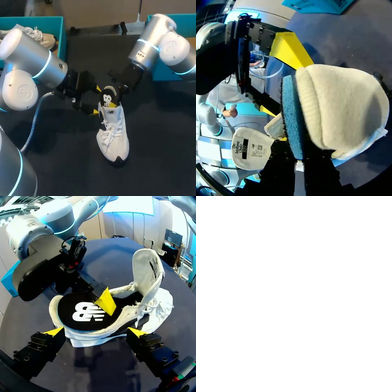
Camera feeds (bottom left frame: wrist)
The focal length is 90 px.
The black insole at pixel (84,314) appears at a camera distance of 12 centimetres.
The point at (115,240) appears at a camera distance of 69 centimetres.
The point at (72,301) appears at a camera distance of 13 centimetres.
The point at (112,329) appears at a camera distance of 11 centimetres.
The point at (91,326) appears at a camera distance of 11 centimetres.
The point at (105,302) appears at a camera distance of 12 centimetres.
